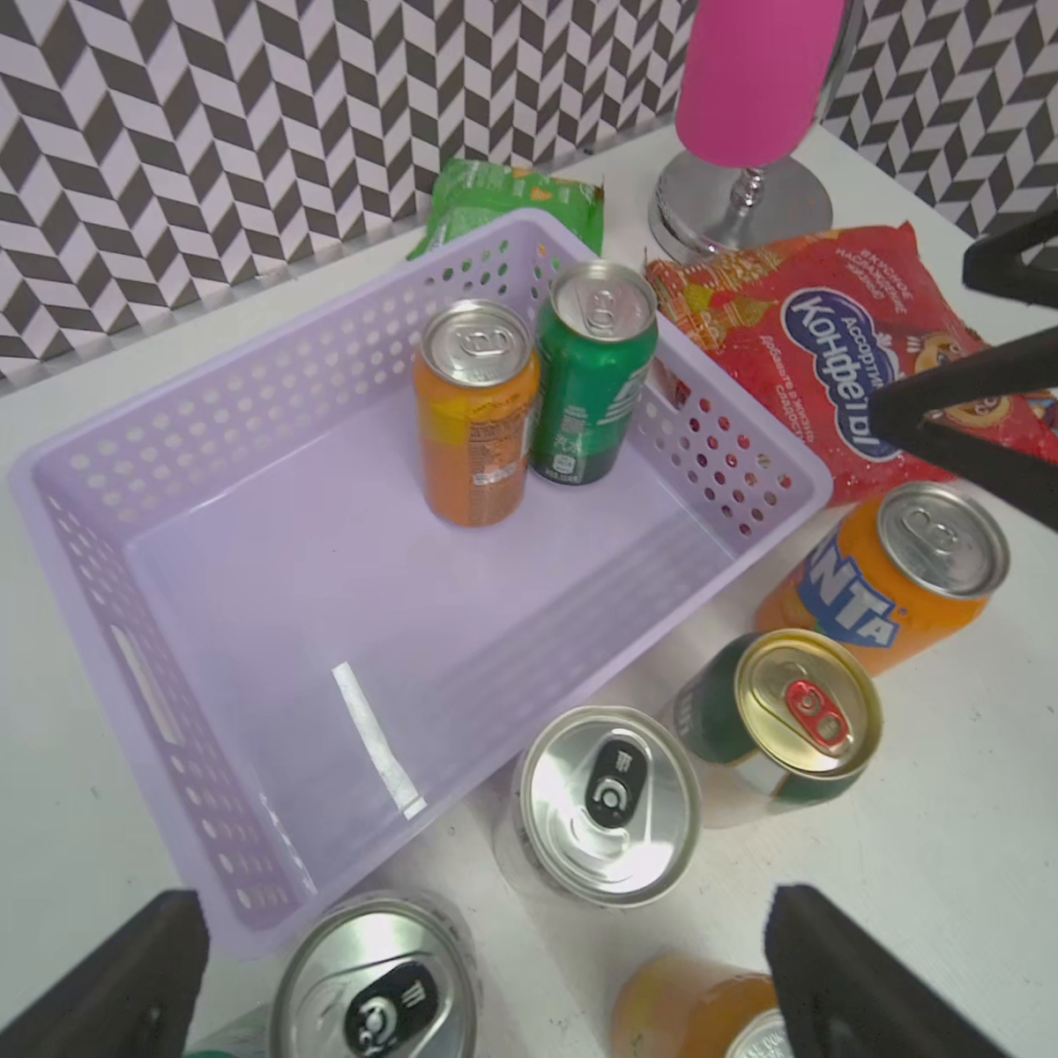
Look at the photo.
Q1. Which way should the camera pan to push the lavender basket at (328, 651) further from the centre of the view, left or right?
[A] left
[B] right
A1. [B] right

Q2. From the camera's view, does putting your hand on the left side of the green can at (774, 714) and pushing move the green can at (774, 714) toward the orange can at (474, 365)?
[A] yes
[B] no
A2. [B] no

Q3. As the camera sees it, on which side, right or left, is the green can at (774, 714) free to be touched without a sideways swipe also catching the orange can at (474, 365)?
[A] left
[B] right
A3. [B] right

